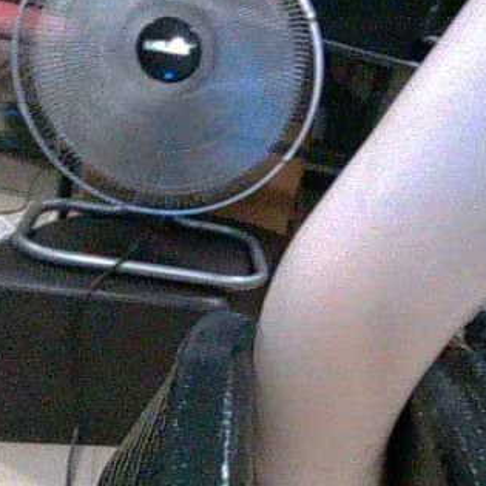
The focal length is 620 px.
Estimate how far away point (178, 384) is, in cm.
7.5
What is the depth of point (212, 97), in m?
0.886
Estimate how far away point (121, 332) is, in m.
0.908
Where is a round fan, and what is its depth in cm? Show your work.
Location: (168, 42)
Opposite edges: (13, 67), (321, 67)
Size in pixels = 321 − 13 = 308 px
Real size ≈ 43.5 cm
Depth = focal length × real size / size in pixels = 620 × 43.5 / 308 = 87.6 cm
